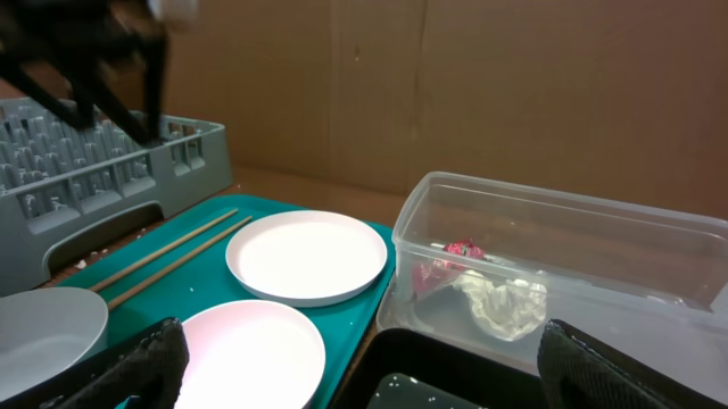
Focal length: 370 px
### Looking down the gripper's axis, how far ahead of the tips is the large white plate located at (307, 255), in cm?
30.8 cm along the approach axis.

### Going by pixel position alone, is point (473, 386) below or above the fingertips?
Point (473, 386) appears below the fingertips in the picture.

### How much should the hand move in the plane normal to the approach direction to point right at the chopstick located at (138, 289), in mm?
To center the chopstick located at (138, 289) on the tool axis, the gripper moves 231 mm left and 166 mm down.

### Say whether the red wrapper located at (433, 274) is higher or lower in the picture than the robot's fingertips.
The red wrapper located at (433, 274) is higher in the picture.

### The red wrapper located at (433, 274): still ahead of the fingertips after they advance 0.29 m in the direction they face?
No.

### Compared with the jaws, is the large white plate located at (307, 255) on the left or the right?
Left!

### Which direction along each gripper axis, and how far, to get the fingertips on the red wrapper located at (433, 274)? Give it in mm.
The hand-frame displacement from the fingertips to the red wrapper located at (433, 274) is 59 mm right, 108 mm down and 180 mm forward.

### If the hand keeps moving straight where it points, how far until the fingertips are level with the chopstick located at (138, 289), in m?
Roughly 0.233 m.

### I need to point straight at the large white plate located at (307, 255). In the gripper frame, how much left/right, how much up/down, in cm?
The gripper should go 6.6 cm left and 17.2 cm down.

